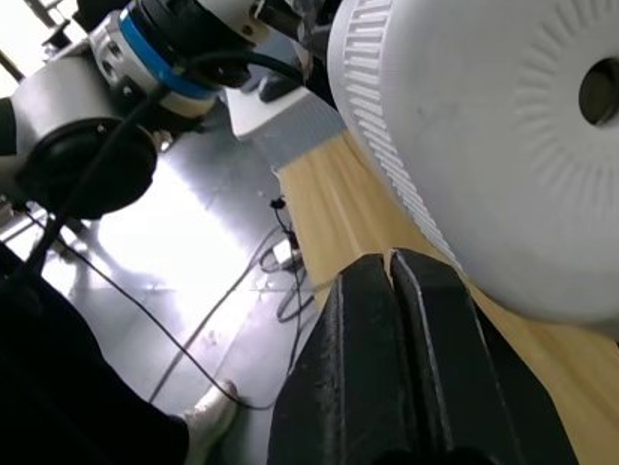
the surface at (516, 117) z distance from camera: 6.6 cm.
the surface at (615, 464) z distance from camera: 29.2 cm.
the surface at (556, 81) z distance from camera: 6.7 cm.
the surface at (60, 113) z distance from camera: 27.6 cm.
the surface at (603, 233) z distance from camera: 6.9 cm.
